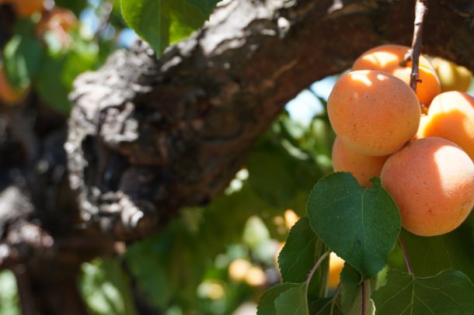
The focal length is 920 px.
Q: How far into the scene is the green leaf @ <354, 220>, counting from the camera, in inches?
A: 17.1 in
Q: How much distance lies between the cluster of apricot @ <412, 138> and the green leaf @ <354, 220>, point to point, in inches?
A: 2.3 in
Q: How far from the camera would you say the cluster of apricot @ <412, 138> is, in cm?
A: 46.2 cm
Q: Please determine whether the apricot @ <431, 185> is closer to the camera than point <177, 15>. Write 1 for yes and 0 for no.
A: 1
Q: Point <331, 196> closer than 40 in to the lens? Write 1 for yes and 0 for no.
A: 1
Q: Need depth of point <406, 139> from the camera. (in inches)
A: 17.8 in
